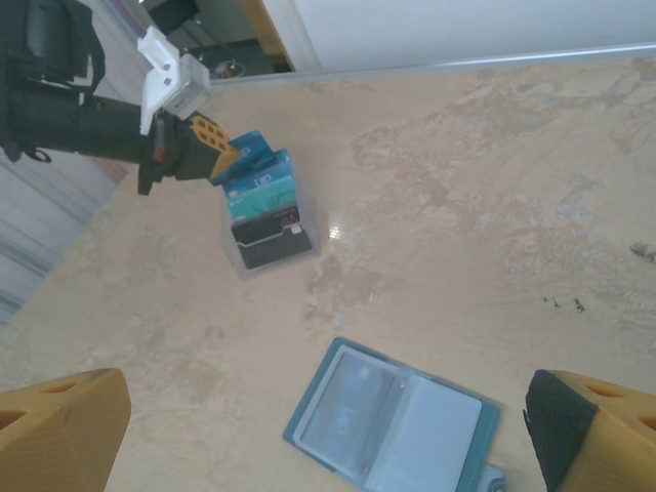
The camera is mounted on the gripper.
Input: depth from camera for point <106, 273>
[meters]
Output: 0.608 m
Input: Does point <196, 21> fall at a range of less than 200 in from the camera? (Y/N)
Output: Y
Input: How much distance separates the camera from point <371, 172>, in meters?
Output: 0.517 m
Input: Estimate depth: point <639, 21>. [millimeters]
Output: 520 mm
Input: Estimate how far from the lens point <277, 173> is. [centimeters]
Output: 48.8 cm
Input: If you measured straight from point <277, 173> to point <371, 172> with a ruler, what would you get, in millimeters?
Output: 121 mm
